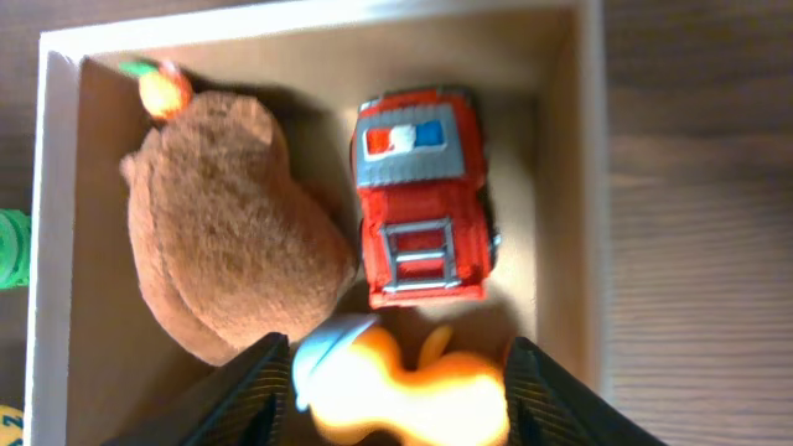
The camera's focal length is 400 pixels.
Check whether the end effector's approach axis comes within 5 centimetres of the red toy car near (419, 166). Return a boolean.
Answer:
true
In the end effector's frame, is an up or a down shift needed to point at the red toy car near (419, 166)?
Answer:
up
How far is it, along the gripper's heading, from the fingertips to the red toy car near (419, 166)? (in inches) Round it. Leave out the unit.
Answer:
3
